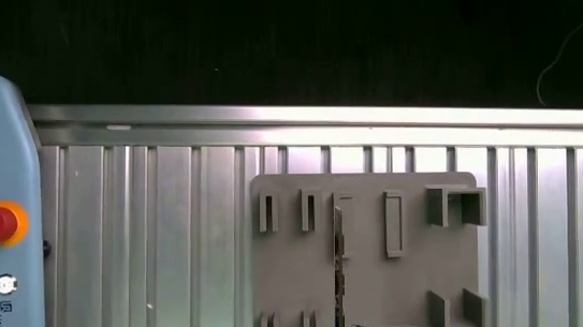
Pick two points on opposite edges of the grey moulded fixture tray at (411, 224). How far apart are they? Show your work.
Real span ≈ 20.6 cm
Edge pixels: (254, 283), (477, 280)
Span in the image = √((477 - 254)² + (283 - 280)²) = 223 px
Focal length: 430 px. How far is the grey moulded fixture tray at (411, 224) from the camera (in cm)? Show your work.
Depth = focal length · real span / span in the image = 430 · 20.6 / 223 = 39.7 cm
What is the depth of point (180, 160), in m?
0.388
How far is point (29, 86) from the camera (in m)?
1.149
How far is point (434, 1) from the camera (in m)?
1.241
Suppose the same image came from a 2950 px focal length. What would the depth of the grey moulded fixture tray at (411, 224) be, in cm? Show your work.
Depth = focal length · real span / span in the image = 2950 · 20.6 / 223 = 272.5 cm
